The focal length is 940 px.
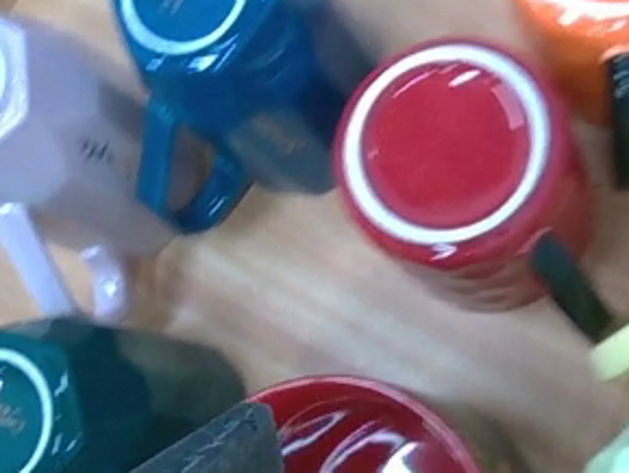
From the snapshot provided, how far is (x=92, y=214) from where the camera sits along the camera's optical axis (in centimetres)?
39.3

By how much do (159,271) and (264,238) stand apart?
5.1 centimetres

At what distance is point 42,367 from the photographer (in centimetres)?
32.1

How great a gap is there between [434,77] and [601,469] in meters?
0.145

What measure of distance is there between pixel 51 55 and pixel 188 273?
116 mm

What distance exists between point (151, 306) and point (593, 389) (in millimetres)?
202

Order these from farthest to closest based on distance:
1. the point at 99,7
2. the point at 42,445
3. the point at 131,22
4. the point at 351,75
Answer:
the point at 99,7 → the point at 351,75 → the point at 131,22 → the point at 42,445

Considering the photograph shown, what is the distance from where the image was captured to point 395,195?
0.319 m

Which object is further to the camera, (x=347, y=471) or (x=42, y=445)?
(x=347, y=471)

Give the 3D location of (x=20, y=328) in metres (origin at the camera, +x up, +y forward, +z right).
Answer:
(-0.032, 0.338, -0.097)

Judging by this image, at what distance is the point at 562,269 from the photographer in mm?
313

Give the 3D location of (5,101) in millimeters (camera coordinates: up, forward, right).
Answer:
(46, 352, -104)

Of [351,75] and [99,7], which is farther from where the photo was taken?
[99,7]

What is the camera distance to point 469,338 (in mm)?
385

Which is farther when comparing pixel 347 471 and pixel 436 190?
pixel 347 471

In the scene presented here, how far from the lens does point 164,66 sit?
0.334 metres

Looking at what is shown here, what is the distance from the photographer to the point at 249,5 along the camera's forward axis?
0.325 metres

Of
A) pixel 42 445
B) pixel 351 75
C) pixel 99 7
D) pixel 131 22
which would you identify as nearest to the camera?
pixel 42 445

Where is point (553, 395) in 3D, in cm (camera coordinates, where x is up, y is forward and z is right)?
(-6.4, 36.7, 9.7)

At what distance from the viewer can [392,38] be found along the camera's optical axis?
429 mm

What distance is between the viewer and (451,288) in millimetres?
347

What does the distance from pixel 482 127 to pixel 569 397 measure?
0.122 metres

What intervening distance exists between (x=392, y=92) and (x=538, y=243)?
7.3 cm
